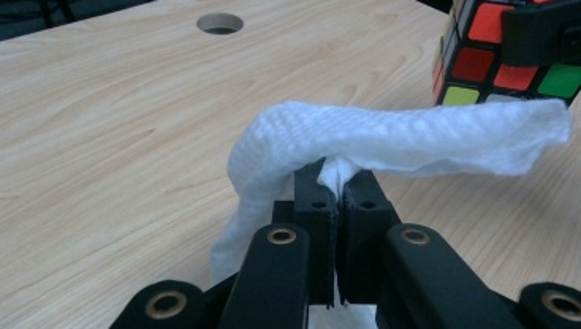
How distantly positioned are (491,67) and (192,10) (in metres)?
0.337

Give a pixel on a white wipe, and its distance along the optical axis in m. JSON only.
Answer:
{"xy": [402, 139], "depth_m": 0.097}

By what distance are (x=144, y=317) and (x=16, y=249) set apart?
7.26 inches

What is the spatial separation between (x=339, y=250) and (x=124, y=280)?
0.142 metres

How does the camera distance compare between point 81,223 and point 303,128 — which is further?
point 81,223

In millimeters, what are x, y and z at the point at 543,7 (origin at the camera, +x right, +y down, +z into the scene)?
(93, -58, 125)

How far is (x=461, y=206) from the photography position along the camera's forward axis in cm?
23.0

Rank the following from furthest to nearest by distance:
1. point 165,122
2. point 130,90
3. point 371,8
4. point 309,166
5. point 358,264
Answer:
point 371,8
point 130,90
point 165,122
point 309,166
point 358,264

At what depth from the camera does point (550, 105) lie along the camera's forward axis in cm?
10.1

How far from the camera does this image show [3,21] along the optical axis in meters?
1.484

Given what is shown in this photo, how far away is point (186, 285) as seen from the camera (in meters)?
0.062

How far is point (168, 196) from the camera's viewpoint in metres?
0.218

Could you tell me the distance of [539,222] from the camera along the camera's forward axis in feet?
0.742

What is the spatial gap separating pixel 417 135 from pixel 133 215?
0.573 ft

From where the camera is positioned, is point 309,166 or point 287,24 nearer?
point 309,166

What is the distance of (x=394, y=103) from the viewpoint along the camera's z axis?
0.989 feet

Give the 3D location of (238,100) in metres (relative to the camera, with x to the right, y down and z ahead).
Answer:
(-0.043, -0.053, 0.287)

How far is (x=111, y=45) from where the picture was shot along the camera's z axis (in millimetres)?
329

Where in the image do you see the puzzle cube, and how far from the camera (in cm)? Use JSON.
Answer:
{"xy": [474, 64], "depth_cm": 15.1}
